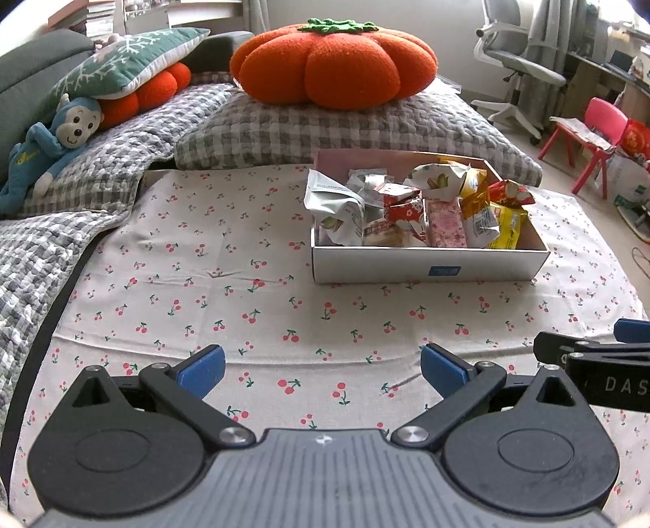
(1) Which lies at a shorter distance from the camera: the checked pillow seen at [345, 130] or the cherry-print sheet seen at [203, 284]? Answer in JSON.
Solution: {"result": "cherry-print sheet"}
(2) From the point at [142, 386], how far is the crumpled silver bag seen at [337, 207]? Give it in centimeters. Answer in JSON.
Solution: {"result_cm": 23.5}
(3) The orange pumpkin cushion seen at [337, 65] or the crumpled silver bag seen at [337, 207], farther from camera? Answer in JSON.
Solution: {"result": "orange pumpkin cushion"}
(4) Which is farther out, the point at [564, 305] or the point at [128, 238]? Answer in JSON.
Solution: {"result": "point at [128, 238]"}
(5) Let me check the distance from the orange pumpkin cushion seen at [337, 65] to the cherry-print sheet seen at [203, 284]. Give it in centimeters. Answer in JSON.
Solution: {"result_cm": 33.3}
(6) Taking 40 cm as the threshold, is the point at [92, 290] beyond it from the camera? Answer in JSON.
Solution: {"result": false}
